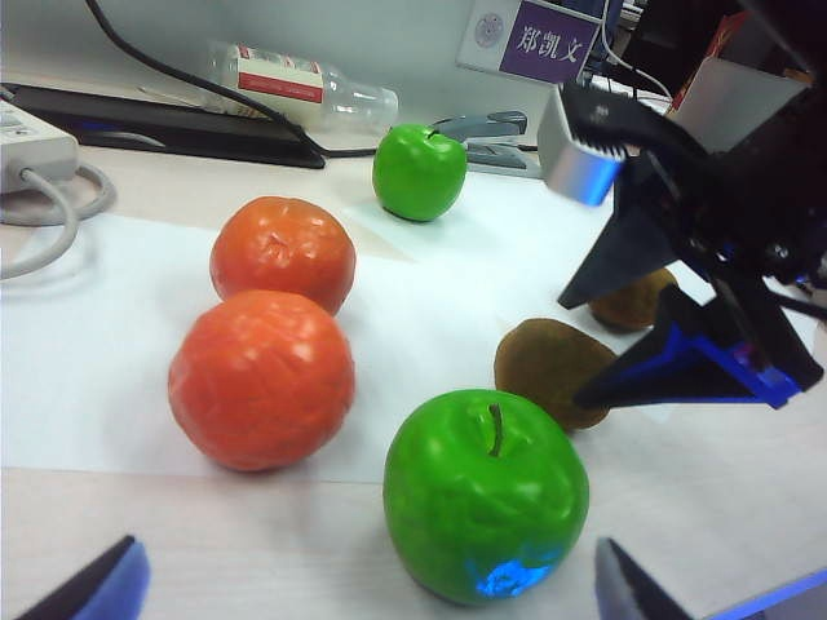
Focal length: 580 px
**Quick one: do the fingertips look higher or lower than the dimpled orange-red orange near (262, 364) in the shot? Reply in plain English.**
In the shot, the fingertips appear lower than the dimpled orange-red orange near (262, 364).

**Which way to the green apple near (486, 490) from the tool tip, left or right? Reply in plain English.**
Pretty sure it's right.

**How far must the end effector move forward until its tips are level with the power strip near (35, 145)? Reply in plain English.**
29.4 centimetres.

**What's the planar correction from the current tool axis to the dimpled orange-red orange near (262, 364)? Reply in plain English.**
The sideways and vertical offset from the gripper's axis to the dimpled orange-red orange near (262, 364) is 5.4 centimetres left and 4.9 centimetres down.

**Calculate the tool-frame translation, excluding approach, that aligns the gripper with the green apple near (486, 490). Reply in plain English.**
The sideways and vertical offset from the gripper's axis to the green apple near (486, 490) is 3.0 centimetres right and 7.4 centimetres down.

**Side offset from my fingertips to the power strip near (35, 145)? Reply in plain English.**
23.0 centimetres left, roughly.

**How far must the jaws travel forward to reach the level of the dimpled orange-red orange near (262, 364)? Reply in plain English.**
Approximately 12.3 centimetres.

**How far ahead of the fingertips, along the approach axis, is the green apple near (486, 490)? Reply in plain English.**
8.4 centimetres along the approach axis.

